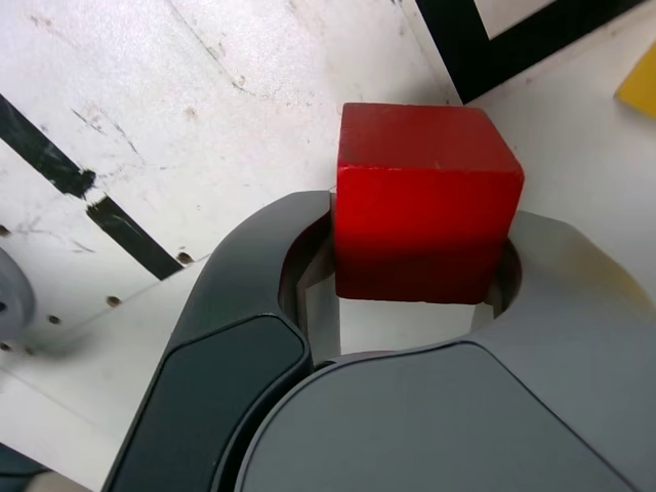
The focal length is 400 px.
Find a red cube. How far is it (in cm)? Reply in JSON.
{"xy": [425, 195], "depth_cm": 8.6}
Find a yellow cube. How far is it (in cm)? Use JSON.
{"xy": [640, 82], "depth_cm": 15.2}
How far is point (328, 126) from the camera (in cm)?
17.5
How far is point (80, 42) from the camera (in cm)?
16.4
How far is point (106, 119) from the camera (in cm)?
18.2
